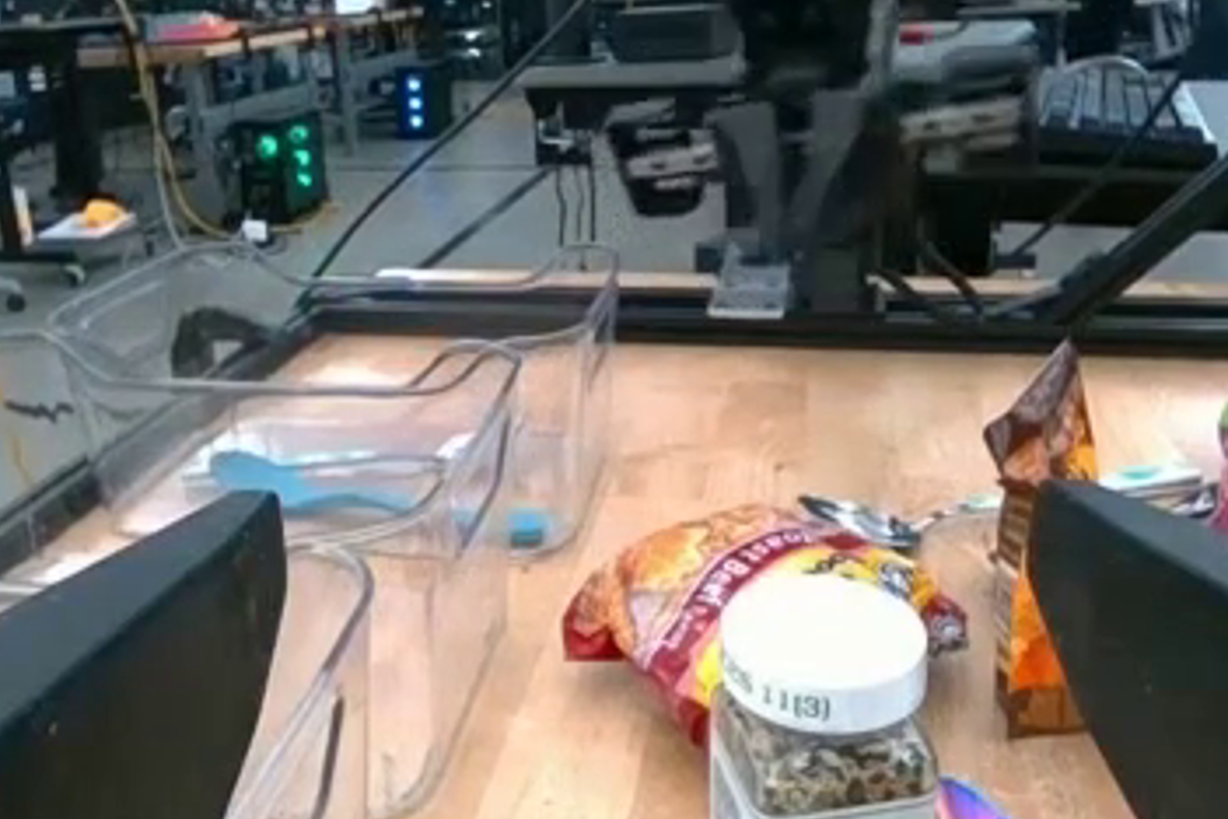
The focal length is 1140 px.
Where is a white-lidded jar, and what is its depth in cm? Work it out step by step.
Location: (820, 754)
Opposite edges: (711, 756), (932, 756)
Apparent size = 932 − 711 = 221 px
Real size ≈ 4.8 cm
Distance = focal length × real size / apparent size = 1140 × 4.8 / 221 = 24.8 cm
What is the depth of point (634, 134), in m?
0.53
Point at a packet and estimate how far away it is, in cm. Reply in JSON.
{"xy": [648, 603], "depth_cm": 40.7}
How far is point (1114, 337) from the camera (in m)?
0.71
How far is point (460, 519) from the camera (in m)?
0.38
